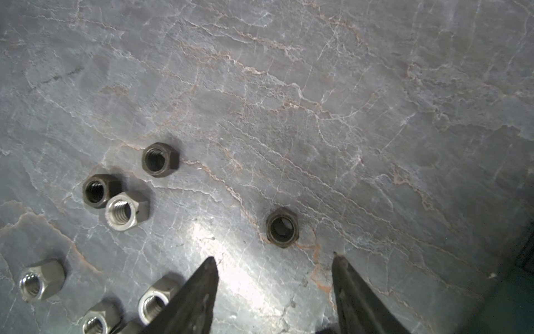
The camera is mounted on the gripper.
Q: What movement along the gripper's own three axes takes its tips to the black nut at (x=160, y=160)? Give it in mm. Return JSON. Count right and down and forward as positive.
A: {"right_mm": -81, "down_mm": -28, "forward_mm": 59}
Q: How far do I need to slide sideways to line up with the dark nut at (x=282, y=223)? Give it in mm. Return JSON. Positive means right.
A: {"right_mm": 7}
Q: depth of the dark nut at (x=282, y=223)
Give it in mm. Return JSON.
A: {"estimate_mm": 128}
